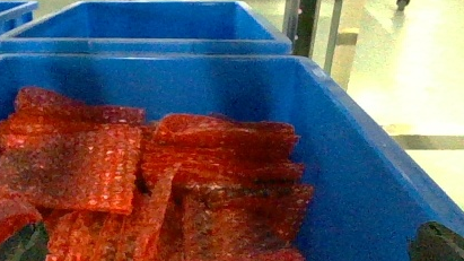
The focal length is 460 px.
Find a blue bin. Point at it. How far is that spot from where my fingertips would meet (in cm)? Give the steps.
Where the fingertips would meet: pixel (223, 235), depth ≈ 10.1 cm
Blue bin: pixel (99, 26), depth ≈ 95.6 cm
Ahead = object depth - fingertip depth = 95.6 - 10.1 = 85.5 cm
Right of the fingertips ≈ -18.5 cm
Down from the fingertips ≈ -24.8 cm
Distance = √(ahead² + right² + down²) = √(85.5² + (-18.5)² + (-24.8)²) = 90.9 cm
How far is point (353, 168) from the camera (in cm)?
30.8
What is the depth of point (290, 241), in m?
0.431
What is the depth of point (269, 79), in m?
0.506
